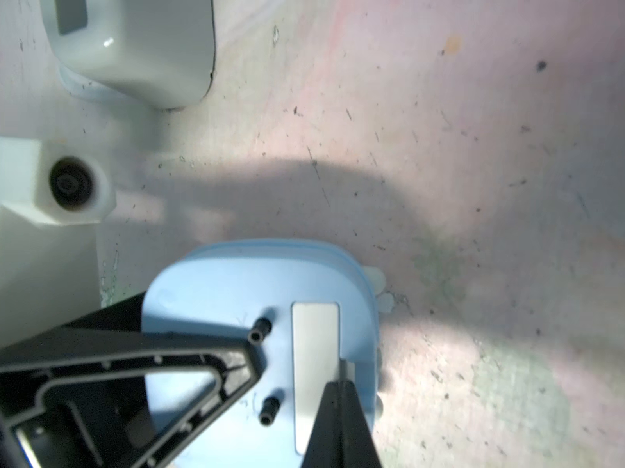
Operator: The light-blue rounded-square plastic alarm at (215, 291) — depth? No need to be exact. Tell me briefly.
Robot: Around 0.10 m.
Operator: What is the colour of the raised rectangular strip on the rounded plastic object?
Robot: White
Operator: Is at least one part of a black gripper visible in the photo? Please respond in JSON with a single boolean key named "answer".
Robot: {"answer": true}
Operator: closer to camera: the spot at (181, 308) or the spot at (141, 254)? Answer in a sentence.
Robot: That's the spot at (181, 308).
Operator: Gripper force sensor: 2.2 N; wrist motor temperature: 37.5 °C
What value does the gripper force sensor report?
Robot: 2.2 N
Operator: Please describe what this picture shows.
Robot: The picture shows a close view of a gripper over a rounded light-blue plastic object with a pale rectangular strip, resting on a stained, pinkish-white surface beside some white items.
